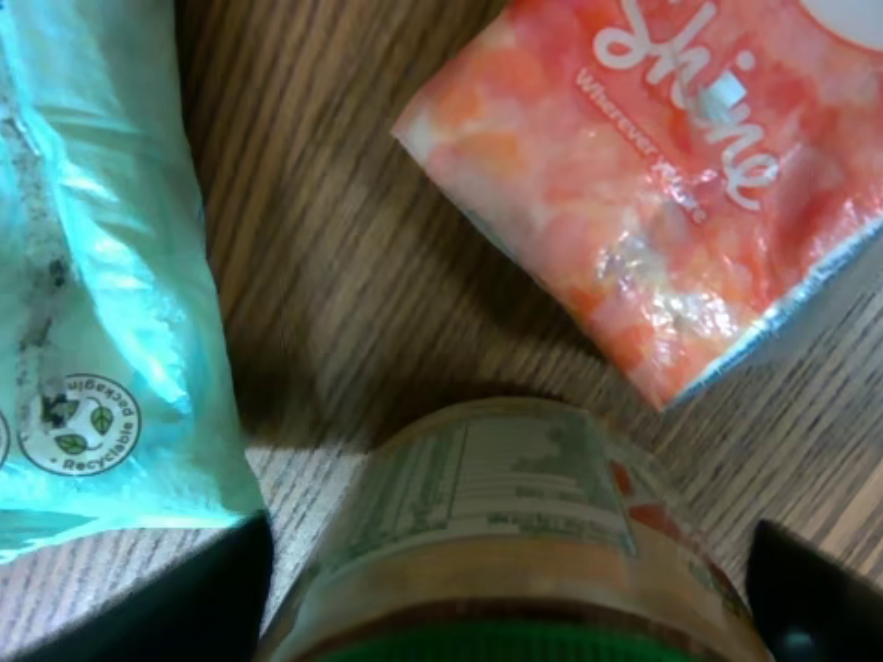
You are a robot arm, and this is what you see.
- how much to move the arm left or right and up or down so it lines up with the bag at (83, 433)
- Left 60 mm / up 23 mm.
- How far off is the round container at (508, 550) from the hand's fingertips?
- About 32 mm.
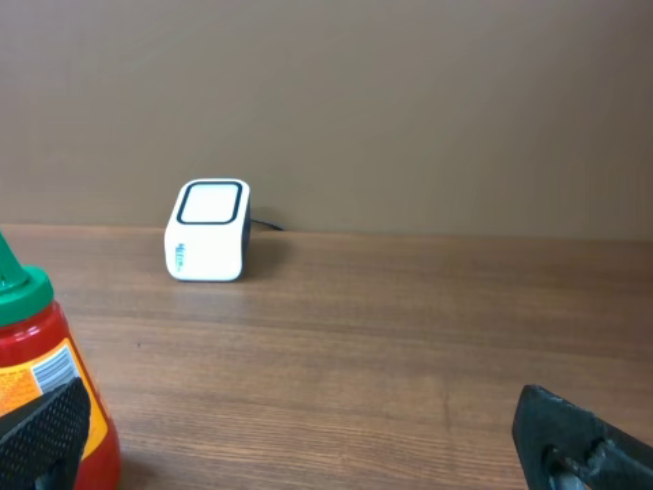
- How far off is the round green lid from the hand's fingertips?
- About 179 mm.
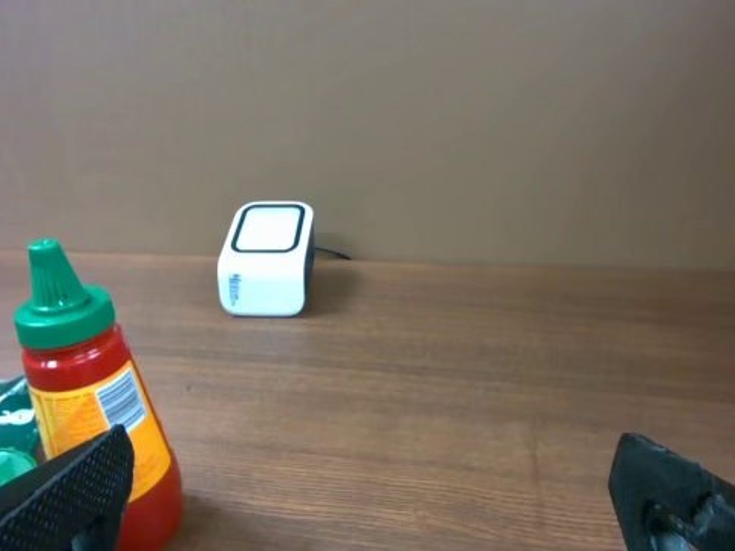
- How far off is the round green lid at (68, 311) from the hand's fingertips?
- About 186 mm.
